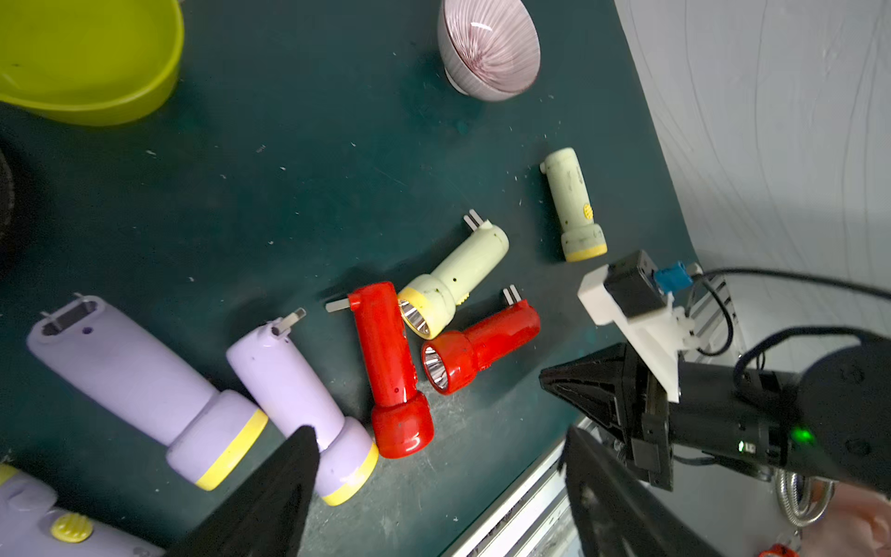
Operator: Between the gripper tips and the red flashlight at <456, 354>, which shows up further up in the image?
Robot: The red flashlight at <456, 354>
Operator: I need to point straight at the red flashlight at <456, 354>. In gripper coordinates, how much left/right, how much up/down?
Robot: Right: 0.5 in / down: 3.3 in
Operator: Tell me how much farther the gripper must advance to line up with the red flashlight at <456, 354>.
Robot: Roughly 5.2 in
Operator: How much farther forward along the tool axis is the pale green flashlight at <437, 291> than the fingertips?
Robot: Roughly 6.1 in
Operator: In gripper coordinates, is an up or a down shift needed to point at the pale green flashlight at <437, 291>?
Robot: Down
